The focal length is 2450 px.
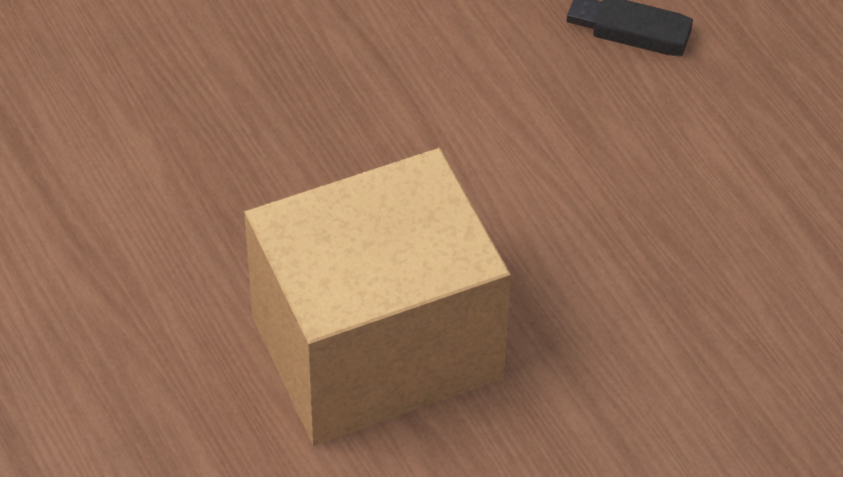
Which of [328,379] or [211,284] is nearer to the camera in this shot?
[328,379]

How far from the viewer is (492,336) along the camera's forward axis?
2.850ft

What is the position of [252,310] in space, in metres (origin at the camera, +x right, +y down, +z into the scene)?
(-0.063, 0.027, 0.906)

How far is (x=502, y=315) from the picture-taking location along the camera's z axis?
861mm

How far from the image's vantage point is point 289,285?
838 mm

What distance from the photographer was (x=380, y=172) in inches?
34.19

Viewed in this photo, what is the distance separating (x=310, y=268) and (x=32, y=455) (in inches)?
4.91

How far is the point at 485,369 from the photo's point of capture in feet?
2.900

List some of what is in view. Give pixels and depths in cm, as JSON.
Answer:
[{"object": "USB stick", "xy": [633, 24], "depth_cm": 98.8}]

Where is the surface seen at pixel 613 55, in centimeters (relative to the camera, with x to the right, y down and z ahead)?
(7.8, -7.4, 99.1)

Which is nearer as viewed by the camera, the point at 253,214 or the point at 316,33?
the point at 253,214

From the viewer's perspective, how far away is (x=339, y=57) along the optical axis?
988 millimetres

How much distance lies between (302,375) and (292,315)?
0.090 feet

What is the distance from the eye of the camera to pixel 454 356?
0.869 meters

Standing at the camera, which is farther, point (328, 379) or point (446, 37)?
point (446, 37)

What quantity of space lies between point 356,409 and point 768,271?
0.171m

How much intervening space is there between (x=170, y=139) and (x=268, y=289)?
0.124 metres

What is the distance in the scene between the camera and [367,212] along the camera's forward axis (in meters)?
0.858
